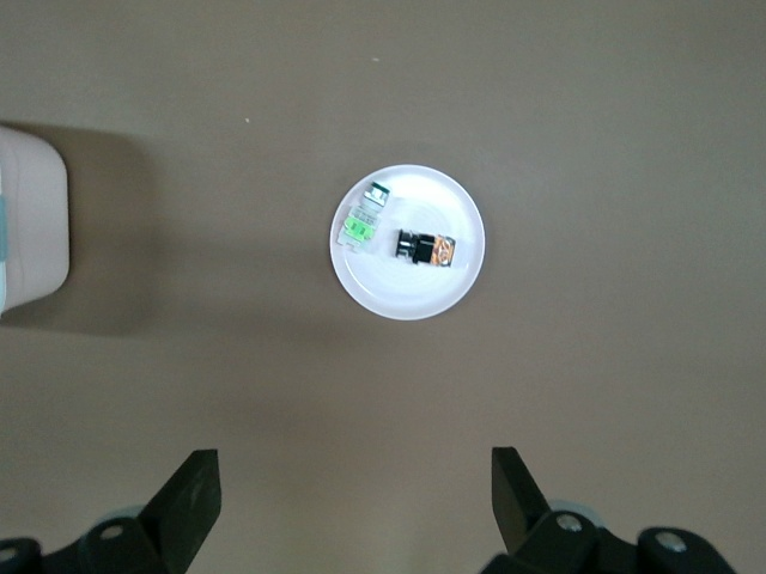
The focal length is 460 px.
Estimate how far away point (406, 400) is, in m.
0.599
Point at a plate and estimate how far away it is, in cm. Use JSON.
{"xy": [402, 289], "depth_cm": 57.1}
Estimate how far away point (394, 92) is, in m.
0.537
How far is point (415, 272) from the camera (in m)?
0.566
